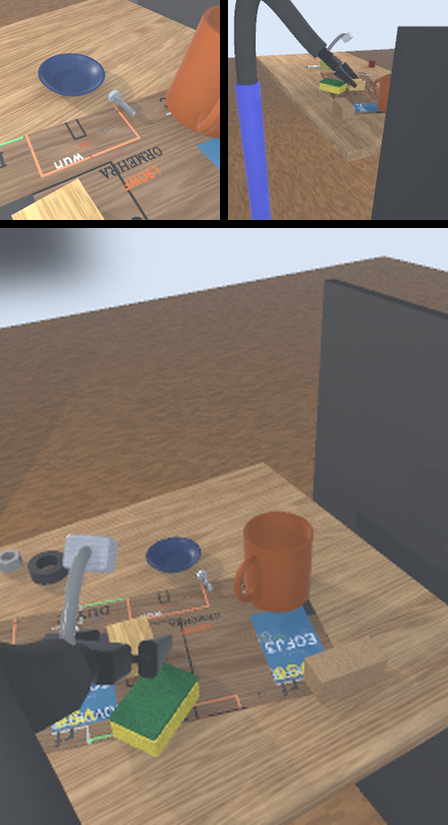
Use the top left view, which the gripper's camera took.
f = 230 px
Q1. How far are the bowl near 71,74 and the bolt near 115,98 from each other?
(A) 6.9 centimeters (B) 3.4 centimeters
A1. A

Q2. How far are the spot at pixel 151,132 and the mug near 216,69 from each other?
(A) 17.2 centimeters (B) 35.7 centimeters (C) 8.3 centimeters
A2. C

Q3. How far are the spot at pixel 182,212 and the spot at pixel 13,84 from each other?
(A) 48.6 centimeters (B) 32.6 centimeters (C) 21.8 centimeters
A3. C

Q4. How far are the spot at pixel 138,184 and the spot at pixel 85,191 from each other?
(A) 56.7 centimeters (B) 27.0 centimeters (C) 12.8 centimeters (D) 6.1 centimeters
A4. D

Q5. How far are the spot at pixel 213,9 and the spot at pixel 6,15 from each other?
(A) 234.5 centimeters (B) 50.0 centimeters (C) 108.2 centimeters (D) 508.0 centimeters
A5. A

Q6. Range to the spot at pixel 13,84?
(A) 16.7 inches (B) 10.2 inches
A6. B

